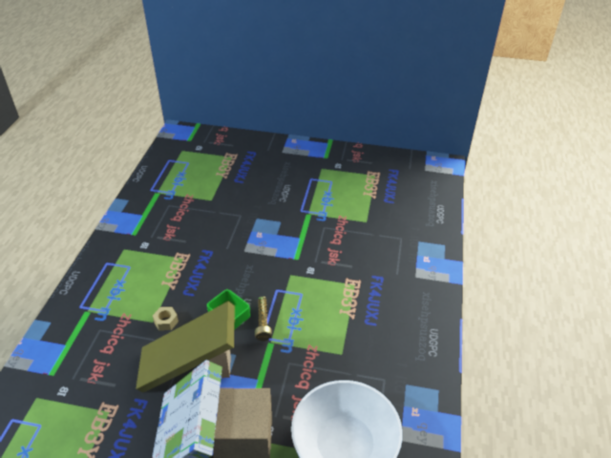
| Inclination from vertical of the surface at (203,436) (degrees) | 51 degrees |
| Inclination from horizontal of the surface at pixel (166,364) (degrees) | 35 degrees |
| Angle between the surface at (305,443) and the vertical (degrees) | 50 degrees |
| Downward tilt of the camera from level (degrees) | 43 degrees |
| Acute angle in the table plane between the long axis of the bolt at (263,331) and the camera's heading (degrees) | 5 degrees |
